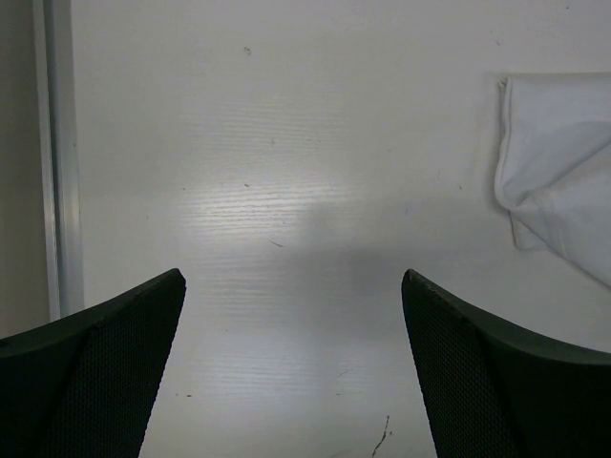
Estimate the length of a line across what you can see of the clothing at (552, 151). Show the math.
True size ≈ 15.2 cm
Edge pixels: (552, 74), (552, 251)
Size in the image = 251 - 74 = 177 px
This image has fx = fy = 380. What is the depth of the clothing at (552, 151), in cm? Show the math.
Depth = focal length × true size / size in the image = 380 × 15.2 / 177 = 32.6 cm
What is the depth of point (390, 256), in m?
0.33
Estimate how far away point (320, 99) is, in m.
0.32
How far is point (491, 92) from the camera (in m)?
0.32
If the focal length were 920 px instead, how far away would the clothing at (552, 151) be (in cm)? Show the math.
Depth = focal length × true size / size in the image = 920 × 15.2 / 177 = 79.0 cm
